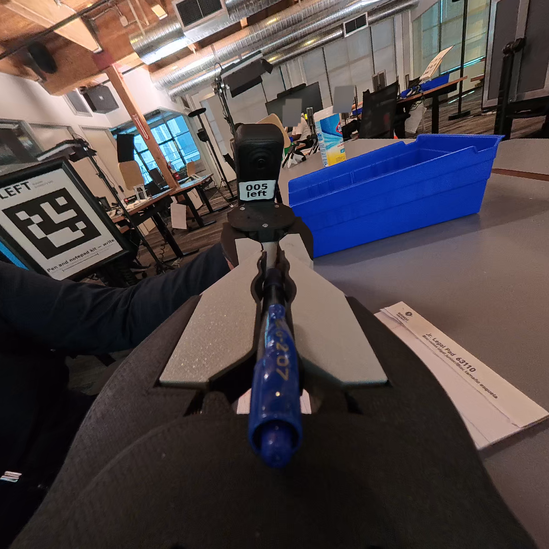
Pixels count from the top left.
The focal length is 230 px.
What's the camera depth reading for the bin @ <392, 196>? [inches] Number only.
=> 13.1
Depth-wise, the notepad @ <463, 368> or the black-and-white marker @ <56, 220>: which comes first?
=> notepad
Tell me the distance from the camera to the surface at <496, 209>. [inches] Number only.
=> 13.5
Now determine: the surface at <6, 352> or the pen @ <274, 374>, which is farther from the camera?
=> surface at <6, 352>
